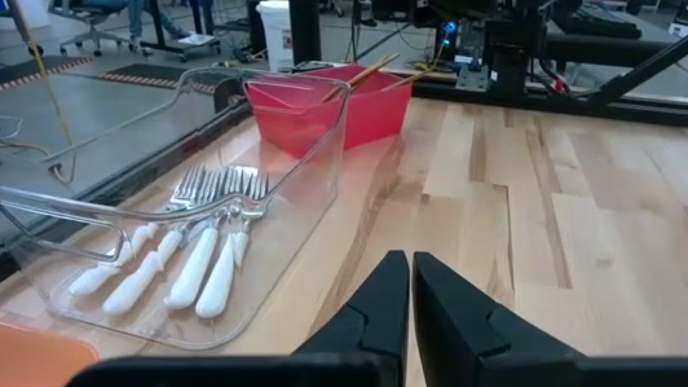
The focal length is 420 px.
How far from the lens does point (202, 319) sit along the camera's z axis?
0.917 feet

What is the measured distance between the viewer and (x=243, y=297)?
29.9cm

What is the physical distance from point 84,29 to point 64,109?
2206 millimetres

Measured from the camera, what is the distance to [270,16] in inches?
140.44

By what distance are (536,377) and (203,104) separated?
2.135 feet

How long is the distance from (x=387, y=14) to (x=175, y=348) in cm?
100.1

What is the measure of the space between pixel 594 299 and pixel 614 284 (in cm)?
2.9

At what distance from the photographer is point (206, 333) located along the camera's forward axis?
27.1 cm

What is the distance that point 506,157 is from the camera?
0.50 meters

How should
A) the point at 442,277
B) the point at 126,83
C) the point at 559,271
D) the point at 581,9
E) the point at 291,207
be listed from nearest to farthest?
the point at 442,277 → the point at 559,271 → the point at 291,207 → the point at 581,9 → the point at 126,83

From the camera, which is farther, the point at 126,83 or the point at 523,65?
the point at 126,83

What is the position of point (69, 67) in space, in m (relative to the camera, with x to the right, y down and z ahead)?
(-2.484, -1.138, 3.944)

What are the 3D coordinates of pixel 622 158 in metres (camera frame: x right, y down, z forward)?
(0.350, -0.044, 0.501)

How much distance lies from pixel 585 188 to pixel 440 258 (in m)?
0.22

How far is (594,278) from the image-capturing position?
0.31 meters

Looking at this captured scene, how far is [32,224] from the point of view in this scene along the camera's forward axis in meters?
0.35

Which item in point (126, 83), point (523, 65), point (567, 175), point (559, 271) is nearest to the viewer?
point (559, 271)

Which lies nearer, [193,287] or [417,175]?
[193,287]

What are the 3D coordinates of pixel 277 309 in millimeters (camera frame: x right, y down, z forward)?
(-45, 79, 289)

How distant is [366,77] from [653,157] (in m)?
0.39

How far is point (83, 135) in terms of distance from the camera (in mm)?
2731

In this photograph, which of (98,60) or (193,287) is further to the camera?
(98,60)

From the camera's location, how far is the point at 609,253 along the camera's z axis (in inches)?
13.35
